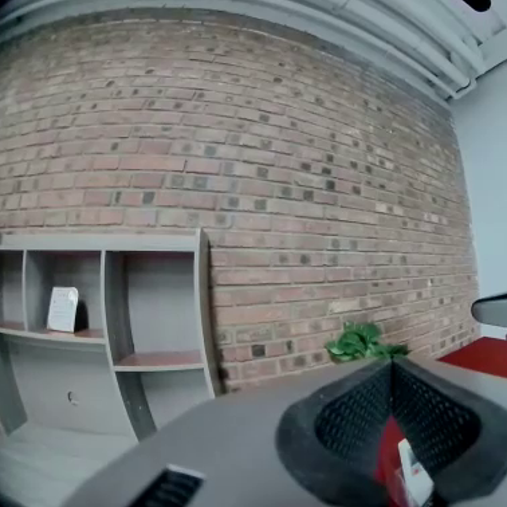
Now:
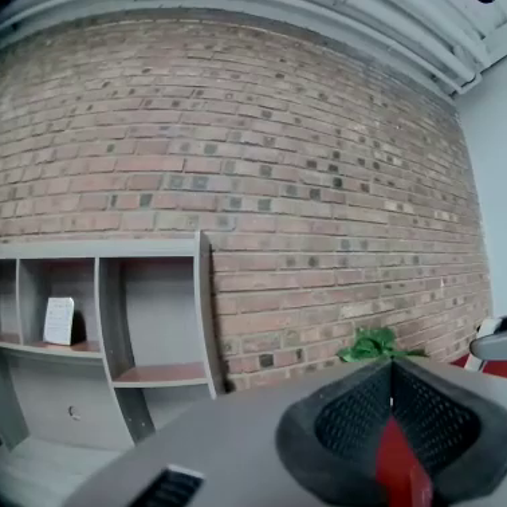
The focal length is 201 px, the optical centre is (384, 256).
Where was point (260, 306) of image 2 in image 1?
[254, 299]
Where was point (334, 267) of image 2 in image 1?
[324, 265]
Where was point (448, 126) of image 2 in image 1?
[442, 131]
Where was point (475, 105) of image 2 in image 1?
[469, 110]
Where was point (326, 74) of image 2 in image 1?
[323, 78]
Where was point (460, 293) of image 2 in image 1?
[447, 293]
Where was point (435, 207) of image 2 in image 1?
[425, 209]
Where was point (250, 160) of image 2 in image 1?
[247, 162]
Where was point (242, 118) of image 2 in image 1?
[241, 121]
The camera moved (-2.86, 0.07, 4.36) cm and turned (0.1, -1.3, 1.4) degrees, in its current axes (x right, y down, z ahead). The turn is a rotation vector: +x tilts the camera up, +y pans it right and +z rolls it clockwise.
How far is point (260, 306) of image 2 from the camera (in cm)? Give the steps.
Same point in image 1: (254, 299)
Lens distortion: too large to triangulate
Estimated depth: about 53.0 cm
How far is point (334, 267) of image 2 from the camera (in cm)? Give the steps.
Same point in image 1: (324, 265)
Lens distortion: small
With the camera's turn undone = (324, 265) rotated by (-0.1, 1.3, -1.4) degrees = (329, 267)
Parallax in x = 329 - 334 = -5 px, too small to triangulate
Estimated depth: about 68.3 cm
